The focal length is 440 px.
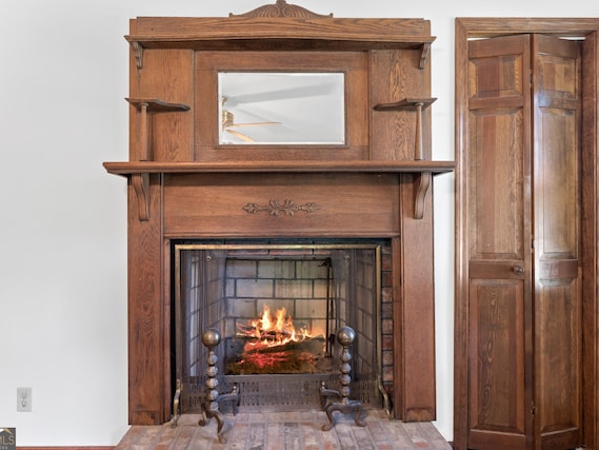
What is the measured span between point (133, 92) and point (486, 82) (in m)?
1.59

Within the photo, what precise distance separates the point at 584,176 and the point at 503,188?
412mm

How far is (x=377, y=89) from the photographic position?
1914mm

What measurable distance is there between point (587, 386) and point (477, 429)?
566mm

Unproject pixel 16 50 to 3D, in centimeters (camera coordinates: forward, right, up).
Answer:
(201, -131, 81)

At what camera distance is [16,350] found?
201 centimetres

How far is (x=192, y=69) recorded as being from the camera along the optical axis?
187 cm

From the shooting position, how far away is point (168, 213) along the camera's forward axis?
1875 mm

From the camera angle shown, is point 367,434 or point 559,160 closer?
point 367,434

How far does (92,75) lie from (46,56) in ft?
0.76

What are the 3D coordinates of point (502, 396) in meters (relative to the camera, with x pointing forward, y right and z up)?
(2.08, 0.94, -0.79)

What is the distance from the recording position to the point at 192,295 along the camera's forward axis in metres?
1.98

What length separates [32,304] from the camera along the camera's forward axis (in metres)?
2.01

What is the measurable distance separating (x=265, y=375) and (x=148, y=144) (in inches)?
44.8

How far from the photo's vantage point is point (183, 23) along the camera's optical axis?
1.82m

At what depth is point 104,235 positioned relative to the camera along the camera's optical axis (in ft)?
6.62

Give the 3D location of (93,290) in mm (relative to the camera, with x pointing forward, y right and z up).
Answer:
(2019, -954, -302)

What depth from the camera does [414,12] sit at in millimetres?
2067

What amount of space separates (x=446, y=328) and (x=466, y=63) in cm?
122
